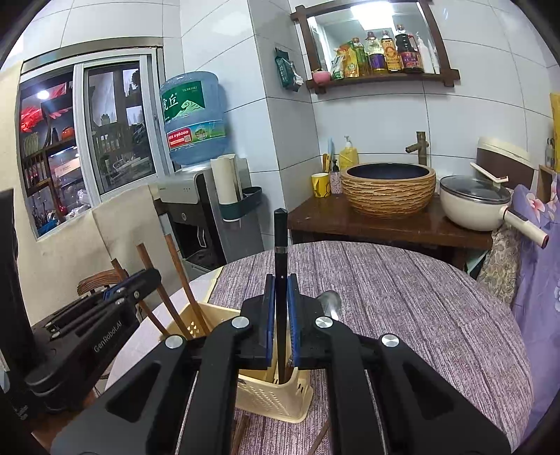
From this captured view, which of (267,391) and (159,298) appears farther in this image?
(159,298)

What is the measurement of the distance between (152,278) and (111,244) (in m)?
0.83

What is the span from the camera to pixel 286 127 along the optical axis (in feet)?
2.76

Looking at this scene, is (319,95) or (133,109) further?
(319,95)

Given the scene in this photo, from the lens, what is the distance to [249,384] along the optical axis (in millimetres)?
137

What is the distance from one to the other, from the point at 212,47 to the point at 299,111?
1.762 ft

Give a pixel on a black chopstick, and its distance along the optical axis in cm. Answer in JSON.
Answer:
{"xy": [280, 245], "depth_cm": 11.0}

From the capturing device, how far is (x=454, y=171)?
74.3 cm

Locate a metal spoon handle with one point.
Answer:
(331, 301)

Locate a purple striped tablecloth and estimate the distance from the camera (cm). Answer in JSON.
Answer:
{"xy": [403, 308], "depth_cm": 32.7}

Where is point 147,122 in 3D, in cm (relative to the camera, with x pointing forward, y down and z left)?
(79.7, -49.3, 63.6)

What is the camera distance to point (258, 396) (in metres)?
0.15

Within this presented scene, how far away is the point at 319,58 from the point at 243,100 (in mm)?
498

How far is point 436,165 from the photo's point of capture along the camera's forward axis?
0.79 meters

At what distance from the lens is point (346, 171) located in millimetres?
791

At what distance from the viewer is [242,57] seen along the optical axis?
2.198ft

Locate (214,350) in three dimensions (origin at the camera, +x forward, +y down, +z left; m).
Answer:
(0.062, 0.043, 0.023)

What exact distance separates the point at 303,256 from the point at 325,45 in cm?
105.4

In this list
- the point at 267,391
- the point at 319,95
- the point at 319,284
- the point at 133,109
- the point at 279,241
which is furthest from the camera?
the point at 319,95

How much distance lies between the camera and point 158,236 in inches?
35.53
